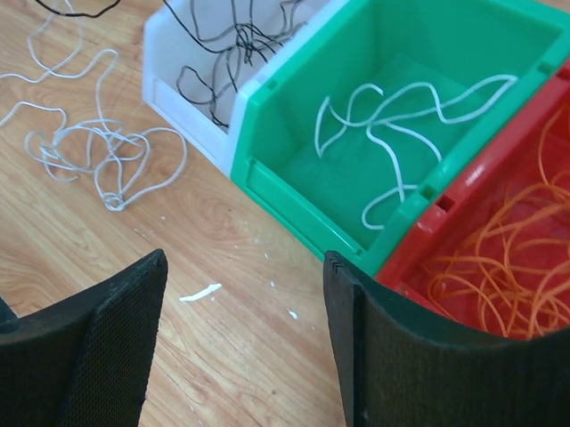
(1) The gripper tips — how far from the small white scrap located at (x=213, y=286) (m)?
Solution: 0.142 m
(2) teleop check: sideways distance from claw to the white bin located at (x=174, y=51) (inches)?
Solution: 2.6 in to the left
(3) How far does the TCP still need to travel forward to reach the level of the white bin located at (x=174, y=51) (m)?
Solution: 0.218 m
